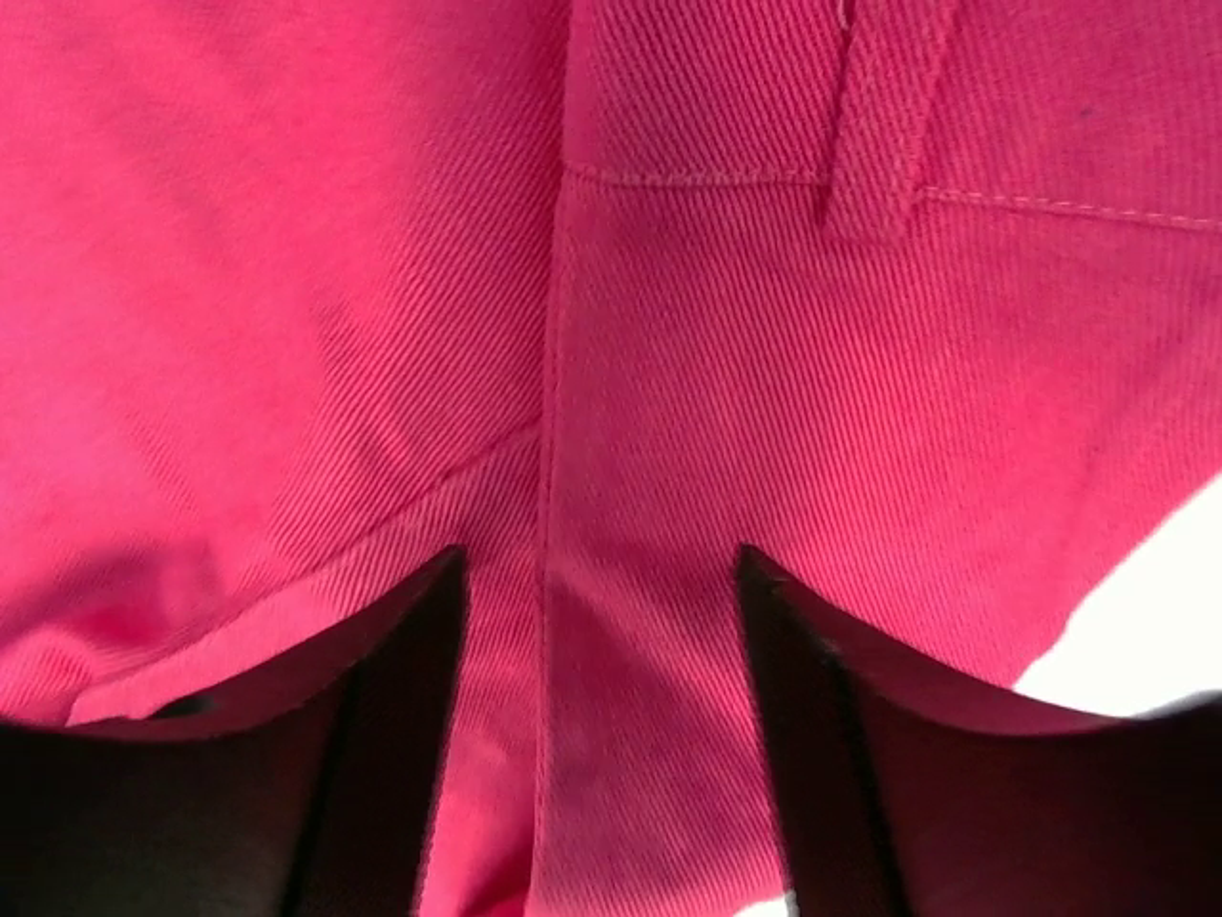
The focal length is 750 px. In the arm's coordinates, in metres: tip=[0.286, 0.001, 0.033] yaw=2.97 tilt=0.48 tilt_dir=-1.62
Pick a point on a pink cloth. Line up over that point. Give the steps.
Pink cloth: pixel (600, 295)
Going straight down, the gripper lands at: (597, 564)
Error right in the picture ≈ 0.001 m
Error up in the picture ≈ 0.054 m
Picture right, in the arm's axes = (cos(yaw), sin(yaw)) = (cos(2.97), sin(2.97)) = (-0.985, 0.171)
Picture up, in the arm's axes = (-sin(yaw), cos(yaw)) = (-0.171, -0.985)
Move = error right × picture right + error up × picture up = 0.001 × (-0.985, 0.171) + 0.054 × (-0.171, -0.985) = (-0.010, -0.053) m
Goal = tip + move = (0.286, 0.001) + (-0.010, -0.053) = (0.276, -0.052) m
Length of the move = √((-0.010)² + (-0.053)²) = 0.054 m
Lined up already (within 0.02 m)? 0.054 ≥ 0.02, so no
